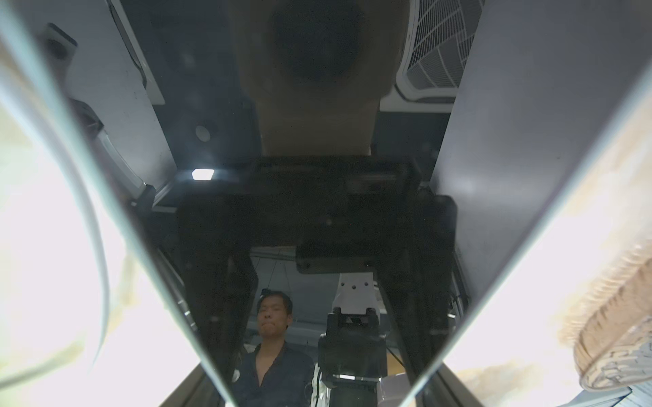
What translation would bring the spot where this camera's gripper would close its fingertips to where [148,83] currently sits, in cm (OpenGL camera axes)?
(-11.2, 12.7, -5.1)

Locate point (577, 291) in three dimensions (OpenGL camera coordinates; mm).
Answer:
(152, -44, -135)

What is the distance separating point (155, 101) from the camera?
15.1 centimetres

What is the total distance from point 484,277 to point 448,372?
5.5 centimetres

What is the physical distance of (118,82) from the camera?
13.9cm

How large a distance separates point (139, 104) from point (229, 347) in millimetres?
153

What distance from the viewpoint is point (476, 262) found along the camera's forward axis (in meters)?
0.124

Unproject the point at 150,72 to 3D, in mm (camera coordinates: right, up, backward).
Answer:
(-109, 82, -144)

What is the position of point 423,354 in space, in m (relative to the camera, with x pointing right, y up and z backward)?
(0.033, -0.043, -0.073)

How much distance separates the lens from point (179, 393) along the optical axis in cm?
6.5

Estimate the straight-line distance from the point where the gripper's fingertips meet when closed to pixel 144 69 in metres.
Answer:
0.180

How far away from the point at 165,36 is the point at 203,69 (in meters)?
0.024

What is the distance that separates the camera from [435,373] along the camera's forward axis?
73 mm

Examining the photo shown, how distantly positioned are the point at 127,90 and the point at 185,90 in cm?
3.2

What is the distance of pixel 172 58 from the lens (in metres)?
0.144

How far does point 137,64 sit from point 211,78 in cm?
4.1

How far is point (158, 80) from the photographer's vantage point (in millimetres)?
147

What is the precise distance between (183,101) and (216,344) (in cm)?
15.0

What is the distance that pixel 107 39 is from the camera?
0.129m

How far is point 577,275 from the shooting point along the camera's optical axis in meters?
0.127
